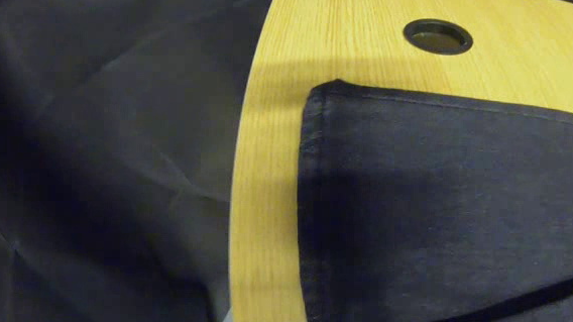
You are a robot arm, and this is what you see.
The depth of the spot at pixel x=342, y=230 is 0.143 metres.
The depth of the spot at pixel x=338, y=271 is 0.133 metres.
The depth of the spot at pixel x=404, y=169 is 0.155 metres.
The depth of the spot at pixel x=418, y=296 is 0.117 metres.
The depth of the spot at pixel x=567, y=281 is 0.102 metres.
